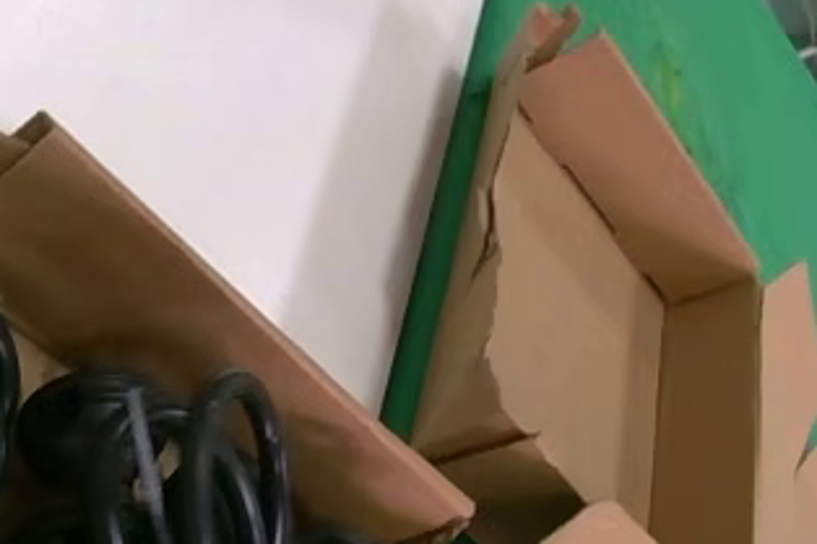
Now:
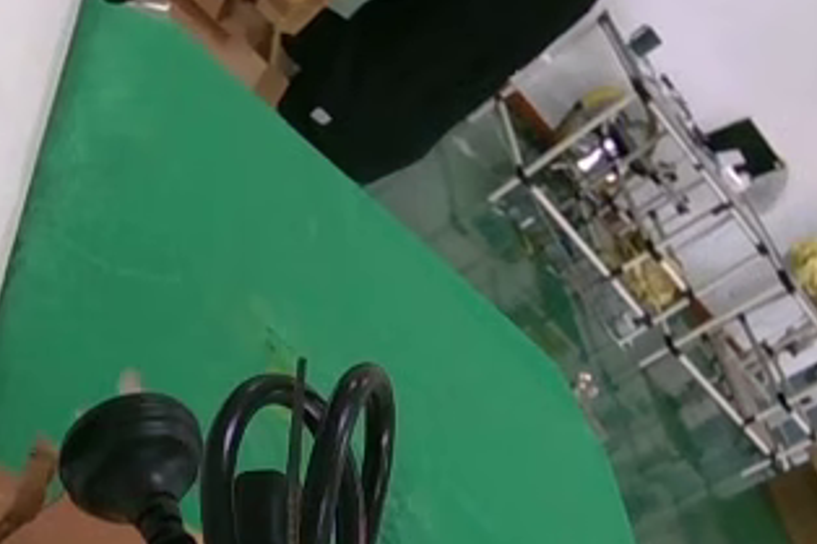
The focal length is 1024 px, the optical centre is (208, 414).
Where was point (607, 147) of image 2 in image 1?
out of view
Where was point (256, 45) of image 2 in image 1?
out of view
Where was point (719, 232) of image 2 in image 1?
out of view
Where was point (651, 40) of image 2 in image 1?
out of view
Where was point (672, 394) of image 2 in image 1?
out of view
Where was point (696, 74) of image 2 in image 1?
out of view
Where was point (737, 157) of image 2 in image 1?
out of view
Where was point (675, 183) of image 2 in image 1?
out of view
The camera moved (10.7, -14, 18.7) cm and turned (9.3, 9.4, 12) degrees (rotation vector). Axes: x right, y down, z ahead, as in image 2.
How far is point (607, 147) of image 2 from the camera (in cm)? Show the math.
In image 1: out of view, so can't triangulate
Depth by eye: about 470.1 cm
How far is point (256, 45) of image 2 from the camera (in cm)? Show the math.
In image 1: out of view, so can't triangulate
Depth by eye: about 170.1 cm
